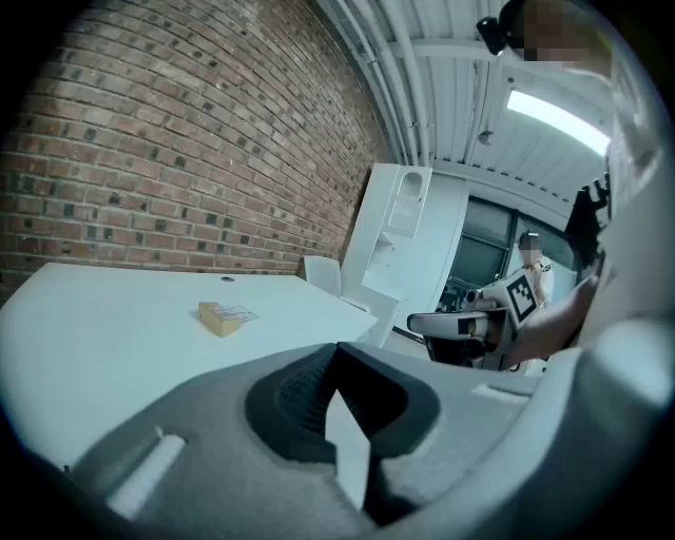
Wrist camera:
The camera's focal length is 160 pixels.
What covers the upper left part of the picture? It is a brick wall.
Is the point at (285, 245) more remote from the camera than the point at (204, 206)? Yes
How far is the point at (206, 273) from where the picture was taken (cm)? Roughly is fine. The depth is 57 centimetres.
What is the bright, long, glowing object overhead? A ceiling light.
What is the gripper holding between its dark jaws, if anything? It appears to be holding a thin, pale, pointed piece.
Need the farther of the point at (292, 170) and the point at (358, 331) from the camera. The point at (292, 170) is more distant.
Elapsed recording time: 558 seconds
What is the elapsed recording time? 558 seconds
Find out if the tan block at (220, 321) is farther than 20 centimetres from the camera Yes
